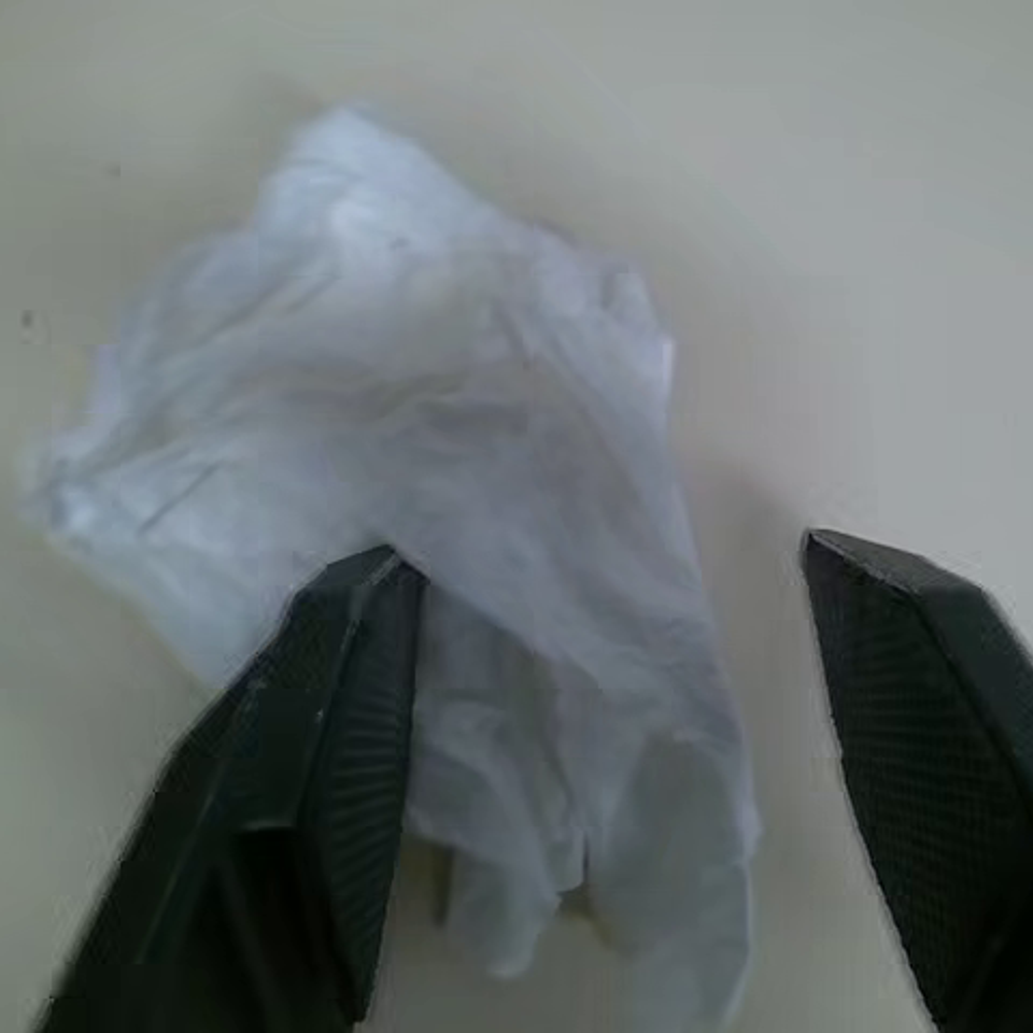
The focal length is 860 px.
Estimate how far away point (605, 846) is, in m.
0.087
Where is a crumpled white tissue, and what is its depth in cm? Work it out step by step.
Location: (405, 498)
Edge pixels: (191, 250), (759, 832)
Size in pixels = sqrt((759 - 191)**2 + (832 - 250)**2) = 813 px
Physical size ~ 9.4 cm
Distance from the camera = focal length * physical size / size in pixels = 860 * 9.4 / 813 = 9.9 cm
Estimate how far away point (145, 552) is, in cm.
9.0
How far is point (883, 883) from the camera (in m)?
0.079
